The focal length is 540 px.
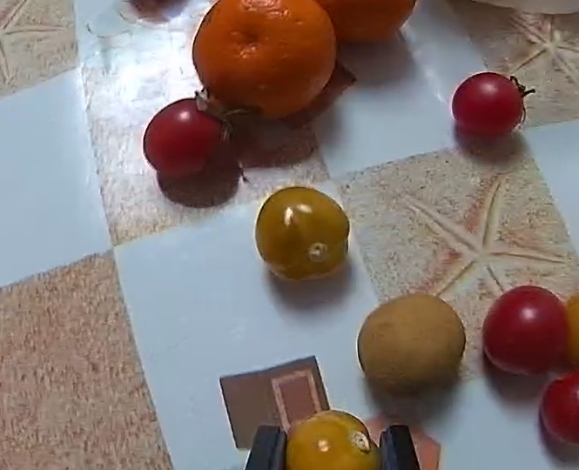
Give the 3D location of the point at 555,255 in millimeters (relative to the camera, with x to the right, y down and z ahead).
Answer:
(78, 4, 144)

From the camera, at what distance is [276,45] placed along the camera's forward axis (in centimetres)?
13.1

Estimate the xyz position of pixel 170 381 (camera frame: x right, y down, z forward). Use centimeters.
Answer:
(-3.1, 3.7, 13.2)

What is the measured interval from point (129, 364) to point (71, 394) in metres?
0.018

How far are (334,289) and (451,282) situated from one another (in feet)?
0.105

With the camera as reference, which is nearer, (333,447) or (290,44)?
(333,447)

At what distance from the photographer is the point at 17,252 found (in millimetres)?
143

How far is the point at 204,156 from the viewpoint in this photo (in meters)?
0.138

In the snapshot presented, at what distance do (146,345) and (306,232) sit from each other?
0.052 meters

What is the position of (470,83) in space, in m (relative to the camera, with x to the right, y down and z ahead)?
(0.052, -0.045, 0.147)

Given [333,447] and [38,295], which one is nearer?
[333,447]

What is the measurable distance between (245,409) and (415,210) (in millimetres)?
71

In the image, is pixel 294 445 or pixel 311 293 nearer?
pixel 294 445

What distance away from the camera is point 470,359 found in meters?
0.134

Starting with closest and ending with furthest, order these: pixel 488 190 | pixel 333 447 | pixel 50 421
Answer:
1. pixel 333 447
2. pixel 50 421
3. pixel 488 190

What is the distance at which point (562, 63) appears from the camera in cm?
16.9

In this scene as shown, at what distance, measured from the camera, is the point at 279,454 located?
0.348ft

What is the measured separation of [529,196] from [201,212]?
0.096m

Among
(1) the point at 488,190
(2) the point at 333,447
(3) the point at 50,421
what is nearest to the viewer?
(2) the point at 333,447

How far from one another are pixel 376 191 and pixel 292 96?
0.117 ft

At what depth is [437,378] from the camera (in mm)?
117

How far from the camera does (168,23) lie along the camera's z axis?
17.1 cm

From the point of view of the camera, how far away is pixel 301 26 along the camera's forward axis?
0.132 metres
